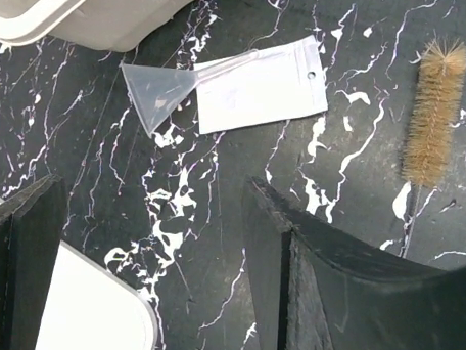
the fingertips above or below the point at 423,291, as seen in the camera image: above
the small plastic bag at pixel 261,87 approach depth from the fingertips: 16 cm
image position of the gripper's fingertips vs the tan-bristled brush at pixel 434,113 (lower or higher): lower
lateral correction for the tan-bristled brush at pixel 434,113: 18 cm right
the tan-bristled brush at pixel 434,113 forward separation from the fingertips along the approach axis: 11 cm
